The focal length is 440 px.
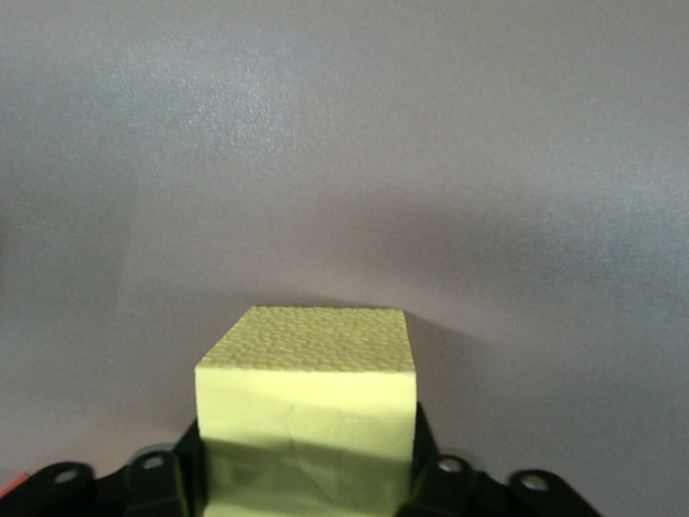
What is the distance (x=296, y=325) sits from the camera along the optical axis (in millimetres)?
155

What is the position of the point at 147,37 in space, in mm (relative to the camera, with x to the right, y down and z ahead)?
(-72, -81, 161)

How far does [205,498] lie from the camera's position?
129mm

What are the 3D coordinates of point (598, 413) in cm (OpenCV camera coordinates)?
(10.0, 6.1, 17.2)

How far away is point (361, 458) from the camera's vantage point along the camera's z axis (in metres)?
0.122

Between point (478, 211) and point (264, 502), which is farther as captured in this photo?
point (478, 211)

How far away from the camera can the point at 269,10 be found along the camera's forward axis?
6.14 inches

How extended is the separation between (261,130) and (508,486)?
137mm

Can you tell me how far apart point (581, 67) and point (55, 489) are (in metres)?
0.196

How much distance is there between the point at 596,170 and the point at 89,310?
0.205 meters

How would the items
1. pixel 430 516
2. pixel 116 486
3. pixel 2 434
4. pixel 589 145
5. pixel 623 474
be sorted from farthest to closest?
pixel 2 434 → pixel 623 474 → pixel 589 145 → pixel 116 486 → pixel 430 516

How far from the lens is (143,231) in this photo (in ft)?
0.575

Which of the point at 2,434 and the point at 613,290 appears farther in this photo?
the point at 2,434

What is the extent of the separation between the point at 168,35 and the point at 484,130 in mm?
119

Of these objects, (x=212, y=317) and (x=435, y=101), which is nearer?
(x=435, y=101)

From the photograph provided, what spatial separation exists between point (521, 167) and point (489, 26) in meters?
0.049

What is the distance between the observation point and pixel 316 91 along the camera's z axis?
6.28 inches

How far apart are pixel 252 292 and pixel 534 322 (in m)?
0.110

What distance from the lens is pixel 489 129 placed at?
157mm

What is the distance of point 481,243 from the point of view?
16.4 centimetres

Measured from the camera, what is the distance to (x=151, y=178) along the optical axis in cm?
17.1

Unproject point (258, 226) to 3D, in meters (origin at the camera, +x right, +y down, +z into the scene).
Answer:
(-0.033, -0.012, 0.171)

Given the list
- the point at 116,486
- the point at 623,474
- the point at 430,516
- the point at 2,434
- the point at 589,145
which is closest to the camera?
the point at 430,516
